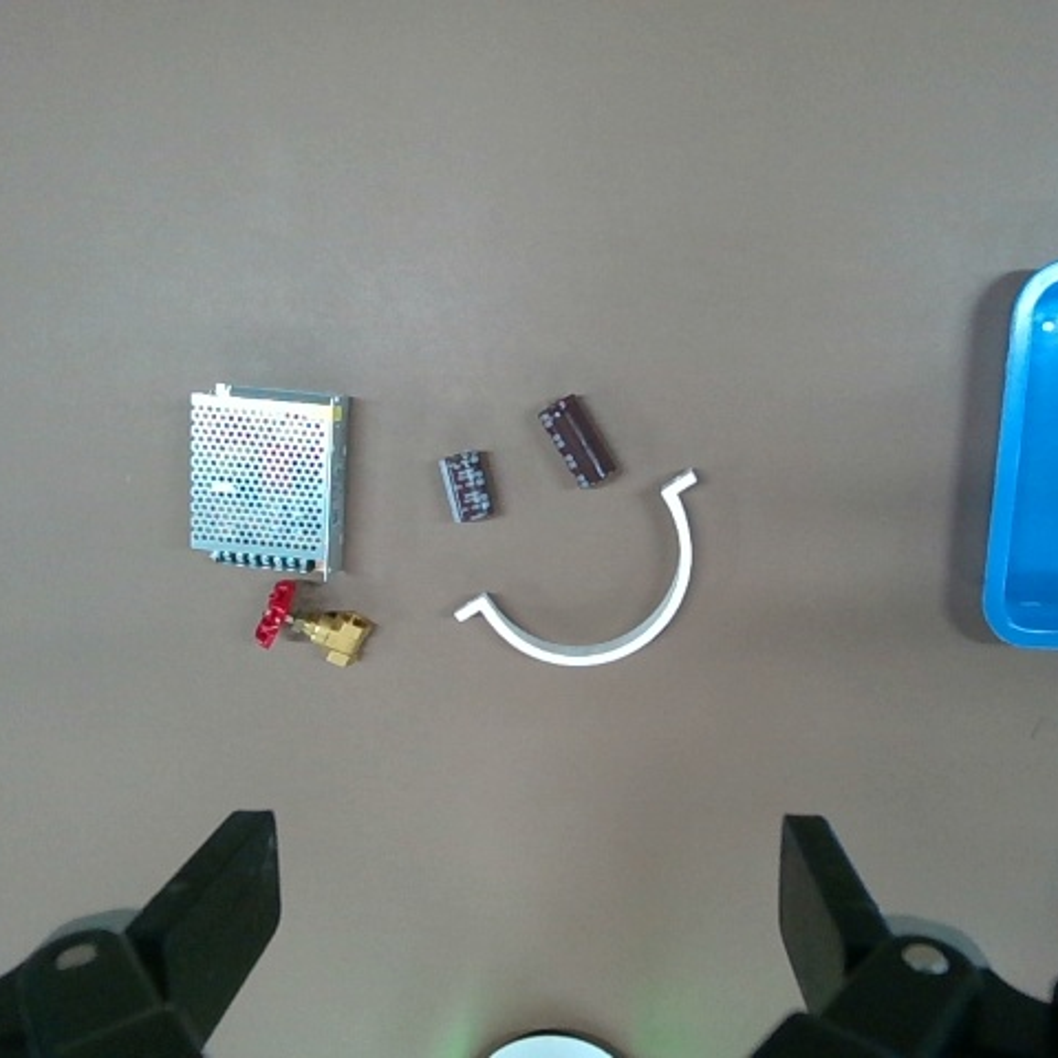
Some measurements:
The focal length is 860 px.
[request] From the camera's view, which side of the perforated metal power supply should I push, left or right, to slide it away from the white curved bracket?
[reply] right
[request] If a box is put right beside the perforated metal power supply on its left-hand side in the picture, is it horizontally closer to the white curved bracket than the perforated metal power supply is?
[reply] no
